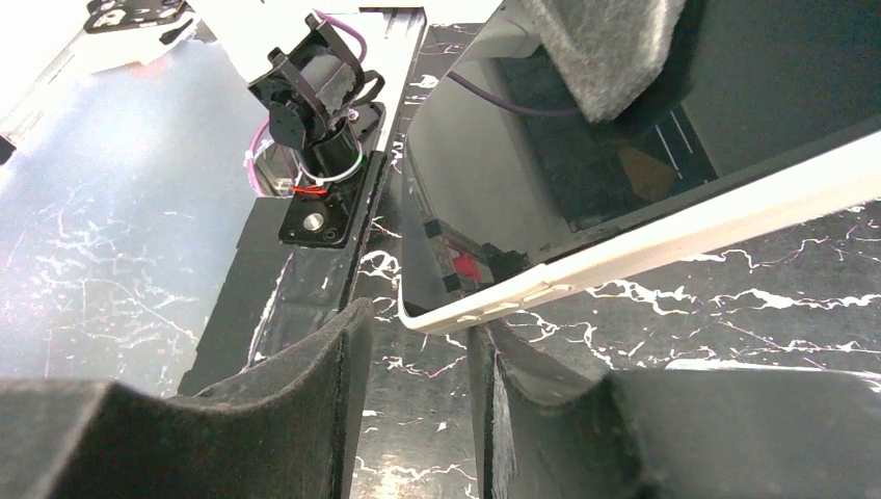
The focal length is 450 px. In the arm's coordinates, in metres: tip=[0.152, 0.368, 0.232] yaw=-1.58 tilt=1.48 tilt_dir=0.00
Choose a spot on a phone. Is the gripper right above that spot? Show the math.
Phone: pixel (558, 203)
Spot straight below the gripper: (417, 307)
Gap right in the picture: about 0.036 m
Gap up in the picture: about -0.020 m (measured parallel to the ground, though from here the point appears above the landing spot)
Picture right, in the arm's axes = (cos(yaw), sin(yaw)) = (cos(-1.58), sin(-1.58)) = (-0.009, -1.000)
Picture up, in the arm's axes = (-sin(yaw), cos(yaw)) = (1.000, -0.009)
Move = gap right * picture right + gap up * picture up = 0.036 * (-0.009, -1.000) + (-0.020) * (1.000, -0.009) = (-0.020, -0.036) m
Goal = tip + move = (0.152, 0.368) + (-0.020, -0.036) = (0.132, 0.332) m
Length of the move = sqrt((-0.020)^2 + (-0.036)^2) = 0.041 m
Lined up (within 0.02 m)? 0.041 >= 0.02, so no
